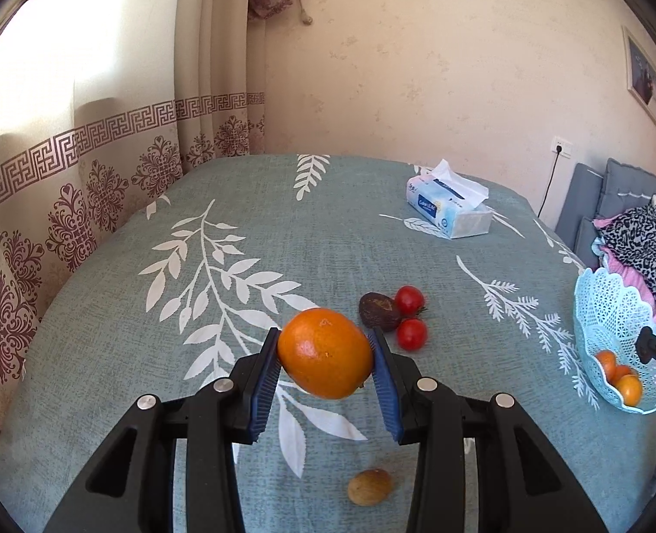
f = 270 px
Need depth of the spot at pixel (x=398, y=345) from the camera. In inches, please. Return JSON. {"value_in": 8.5}
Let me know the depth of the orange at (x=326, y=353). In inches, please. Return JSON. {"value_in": 3.8}
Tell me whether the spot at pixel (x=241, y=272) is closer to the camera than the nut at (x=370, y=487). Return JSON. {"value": false}
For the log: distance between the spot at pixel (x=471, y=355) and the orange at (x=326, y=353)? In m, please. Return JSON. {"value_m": 0.180}
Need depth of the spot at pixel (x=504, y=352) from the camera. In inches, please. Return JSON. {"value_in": 8.2}
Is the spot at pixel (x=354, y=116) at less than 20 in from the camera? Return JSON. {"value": false}
